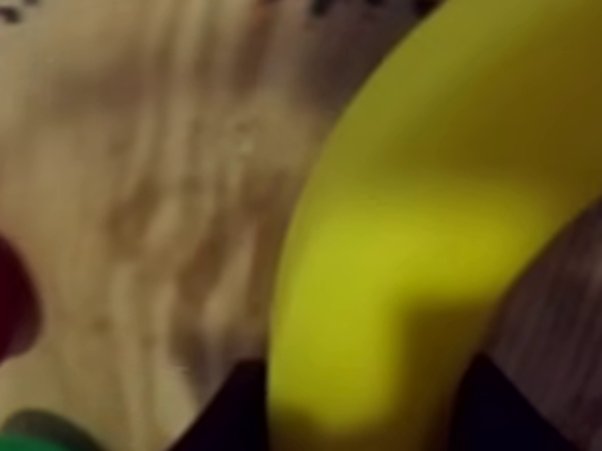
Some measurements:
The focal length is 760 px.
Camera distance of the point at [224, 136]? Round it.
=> The depth of the point at [224, 136] is 0.21 meters.
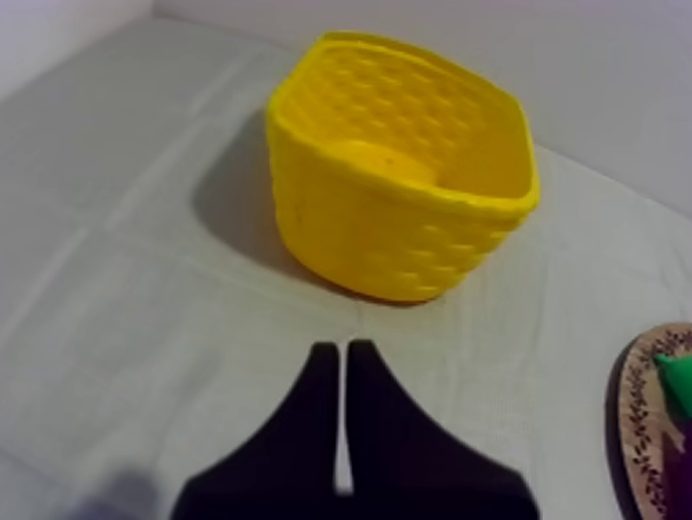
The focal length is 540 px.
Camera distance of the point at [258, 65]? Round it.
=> The depth of the point at [258, 65] is 0.67 meters.
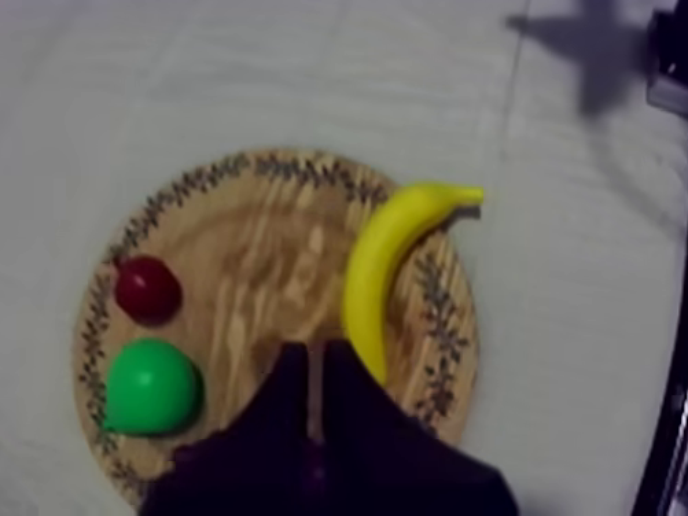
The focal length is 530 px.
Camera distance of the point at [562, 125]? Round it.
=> The depth of the point at [562, 125] is 0.41 meters.
